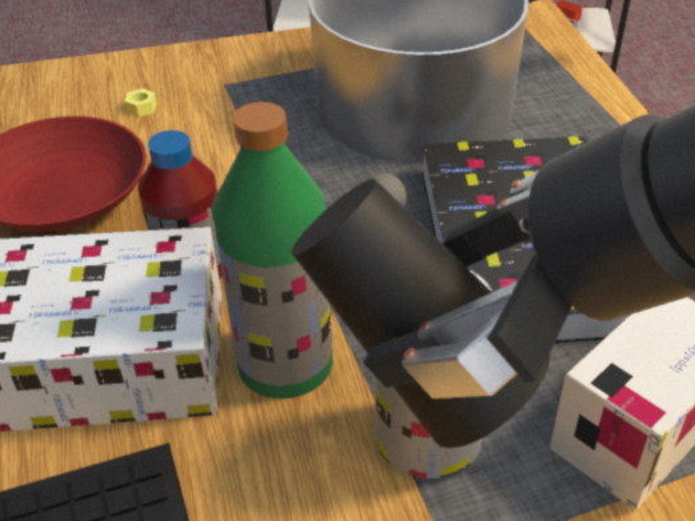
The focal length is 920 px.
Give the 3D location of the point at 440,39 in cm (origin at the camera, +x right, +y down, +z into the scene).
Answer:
(9.9, -23.3, 97.0)

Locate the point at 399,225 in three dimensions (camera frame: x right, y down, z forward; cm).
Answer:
(2.2, -1.5, 38.7)

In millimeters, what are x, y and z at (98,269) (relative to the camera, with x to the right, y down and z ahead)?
(-173, 7, 651)

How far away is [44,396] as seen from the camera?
61.5cm

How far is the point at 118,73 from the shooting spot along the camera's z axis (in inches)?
38.35

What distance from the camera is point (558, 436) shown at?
23.51 inches

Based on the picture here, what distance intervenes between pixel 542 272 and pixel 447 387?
54mm

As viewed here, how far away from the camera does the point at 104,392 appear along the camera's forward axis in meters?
0.617

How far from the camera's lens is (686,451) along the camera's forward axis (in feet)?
1.965

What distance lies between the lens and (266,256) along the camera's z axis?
0.559 metres

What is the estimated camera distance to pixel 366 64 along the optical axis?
0.792m

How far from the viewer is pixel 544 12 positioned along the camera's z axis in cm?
106.0

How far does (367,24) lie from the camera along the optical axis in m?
0.953
